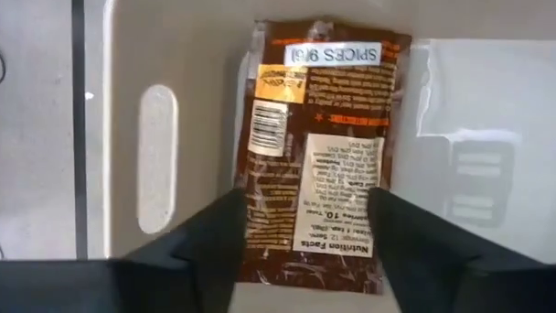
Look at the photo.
**The brown packet: how far in front of the fingers, along the direction the hand points?
A. 0.9 cm B. 1.6 cm C. 4.5 cm D. 2.7 cm**
D

**Does the hand's line of travel pass the brown packet at a distance of 2 cm or less?
A. Yes B. No**
B

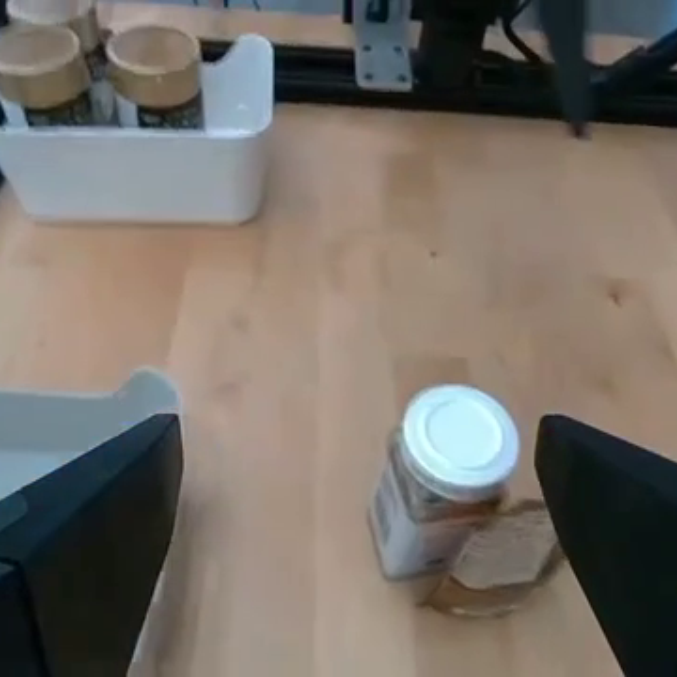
**The white-capped jar at (x=456, y=442): how far in front of the fingers, along the direction the hand points?
A. 25.3 cm B. 6.9 cm C. 10.7 cm D. 16.5 cm**
C

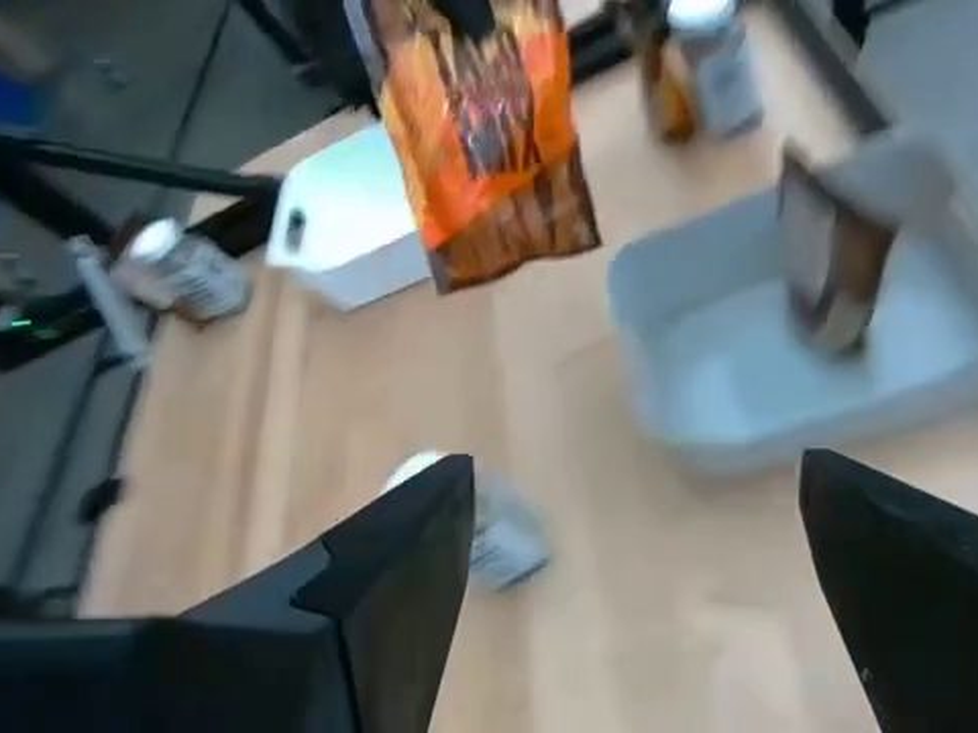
**The small white tray at (x=744, y=398): how far in front of the fingers, along the direction the hand points?
A. 9.1 cm B. 27.6 cm C. 15.9 cm D. 47.9 cm**
B

